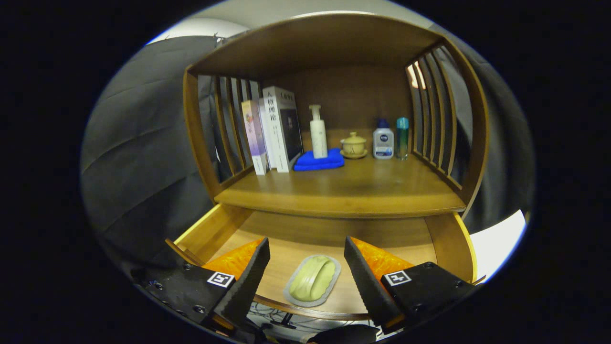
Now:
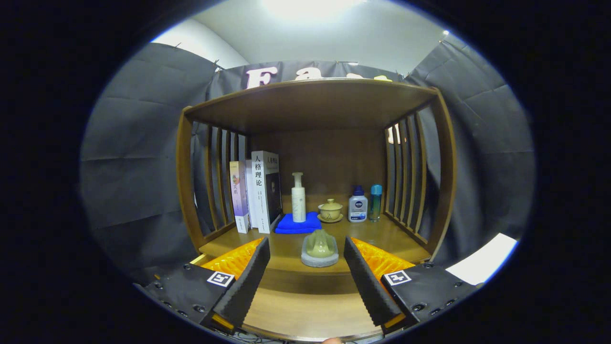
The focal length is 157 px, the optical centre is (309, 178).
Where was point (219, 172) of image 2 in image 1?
[232, 118]
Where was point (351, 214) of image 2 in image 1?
[376, 149]
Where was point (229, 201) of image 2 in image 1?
[245, 145]
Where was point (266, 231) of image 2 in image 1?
[285, 169]
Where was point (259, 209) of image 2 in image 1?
[276, 145]
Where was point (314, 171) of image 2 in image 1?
[335, 106]
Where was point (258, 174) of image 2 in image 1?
[271, 109]
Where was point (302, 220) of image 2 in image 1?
[324, 155]
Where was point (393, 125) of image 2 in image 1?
[413, 62]
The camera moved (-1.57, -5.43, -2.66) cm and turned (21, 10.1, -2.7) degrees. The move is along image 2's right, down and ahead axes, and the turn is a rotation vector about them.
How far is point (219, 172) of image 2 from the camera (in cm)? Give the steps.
Same point in image 1: (232, 118)
Lens distortion: too large to triangulate
Estimated depth: about 39.8 cm
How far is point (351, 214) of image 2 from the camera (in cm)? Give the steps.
Same point in image 1: (376, 149)
Lens distortion: too large to triangulate
Estimated depth: about 48.2 cm
